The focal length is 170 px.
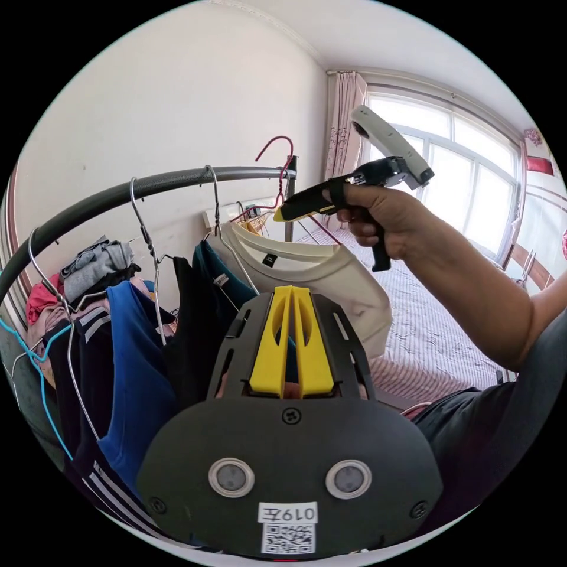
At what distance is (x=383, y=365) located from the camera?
2.250 ft

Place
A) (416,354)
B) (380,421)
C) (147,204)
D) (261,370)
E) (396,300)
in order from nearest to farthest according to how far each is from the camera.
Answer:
1. (380,421)
2. (261,370)
3. (147,204)
4. (416,354)
5. (396,300)

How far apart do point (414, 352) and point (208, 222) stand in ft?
4.347

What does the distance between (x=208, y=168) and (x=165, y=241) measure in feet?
2.482

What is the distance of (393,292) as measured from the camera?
1102mm

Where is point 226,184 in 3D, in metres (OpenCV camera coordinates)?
(-0.364, -0.631, 0.877)

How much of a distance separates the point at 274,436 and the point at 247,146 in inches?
50.68

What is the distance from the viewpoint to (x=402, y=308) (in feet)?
3.137

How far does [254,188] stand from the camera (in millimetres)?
1076

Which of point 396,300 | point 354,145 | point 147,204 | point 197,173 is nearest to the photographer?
point 197,173

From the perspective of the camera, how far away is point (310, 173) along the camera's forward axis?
5.327 feet

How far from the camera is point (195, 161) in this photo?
64.6cm

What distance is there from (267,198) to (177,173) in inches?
47.83

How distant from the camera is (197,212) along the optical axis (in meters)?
0.802

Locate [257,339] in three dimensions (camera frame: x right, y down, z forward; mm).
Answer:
(-14, 26, 79)

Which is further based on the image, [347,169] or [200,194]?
[347,169]

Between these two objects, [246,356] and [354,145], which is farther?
[354,145]

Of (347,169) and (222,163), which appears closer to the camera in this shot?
(222,163)

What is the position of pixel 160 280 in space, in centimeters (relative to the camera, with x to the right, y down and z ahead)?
(-67.8, -3.3, 75.6)

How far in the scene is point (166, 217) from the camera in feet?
2.188

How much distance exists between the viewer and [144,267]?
0.646 m

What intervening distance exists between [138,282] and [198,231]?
0.526 metres

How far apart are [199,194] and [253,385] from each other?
1.001 meters
